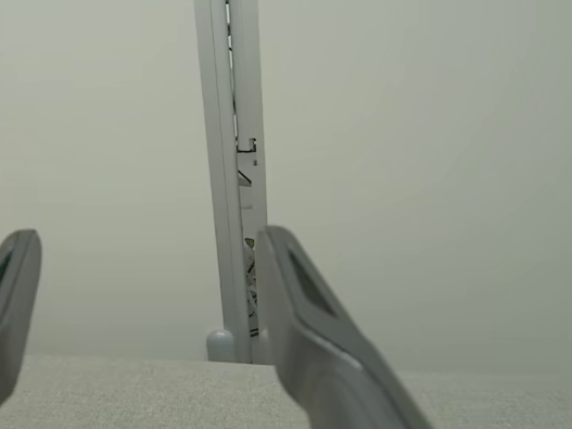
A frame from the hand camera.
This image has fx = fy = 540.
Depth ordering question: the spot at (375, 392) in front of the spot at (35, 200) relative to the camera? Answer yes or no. Yes.
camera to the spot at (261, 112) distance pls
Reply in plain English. The camera's distance to the spot at (261, 112) comes out to 64.5 cm.
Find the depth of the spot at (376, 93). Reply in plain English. The range from the camera to the spot at (376, 93) is 63.5 cm.
